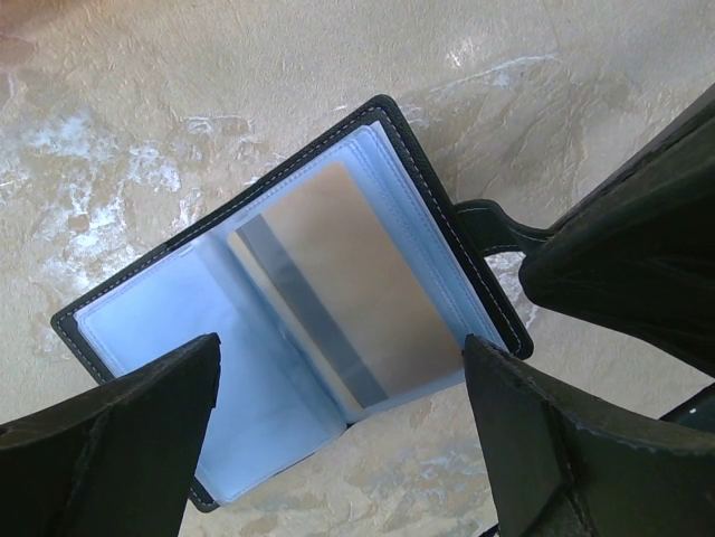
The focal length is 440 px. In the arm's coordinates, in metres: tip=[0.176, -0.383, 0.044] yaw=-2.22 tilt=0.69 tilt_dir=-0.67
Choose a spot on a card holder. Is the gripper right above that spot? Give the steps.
Card holder: at (447, 213)
Where the gripper would land: (341, 332)
Offset right in the picture ≈ 0.035 m
Offset up in the picture ≈ 0.044 m
Picture right, in the arm's axes = (cos(yaw), sin(yaw)) = (cos(-2.22), sin(-2.22)) = (-0.605, -0.797)
Picture up, in the arm's axes = (-sin(yaw), cos(yaw)) = (0.797, -0.605)
Move = offset right × picture right + offset up × picture up = 0.035 × (-0.605, -0.797) + 0.044 × (0.797, -0.605) = (0.014, -0.055) m
New position = tip + move = (0.176, -0.383) + (0.014, -0.055) = (0.190, -0.438) m
Length of the move = √(0.014² + (-0.055)²) = 0.057 m
Lined up (within 0.02 m)? 0.057 ≥ 0.02, so no
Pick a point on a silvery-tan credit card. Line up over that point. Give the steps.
Silvery-tan credit card: at (358, 280)
Where the gripper would land: (341, 332)
Offset right in the picture ≈ 0.006 m
Offset up in the picture ≈ 0.021 m
Picture right, in the arm's axes = (cos(yaw), sin(yaw)) = (cos(-2.22), sin(-2.22)) = (-0.605, -0.797)
Picture up, in the arm's axes = (-sin(yaw), cos(yaw)) = (0.797, -0.605)
Move = offset right × picture right + offset up × picture up = 0.006 × (-0.605, -0.797) + 0.021 × (0.797, -0.605) = (0.013, -0.017) m
New position = tip + move = (0.176, -0.383) + (0.013, -0.017) = (0.189, -0.400) m
Length of the move = √(0.013² + (-0.017)²) = 0.021 m
Lined up already (within 0.02 m)? 0.021 ≥ 0.02, so no
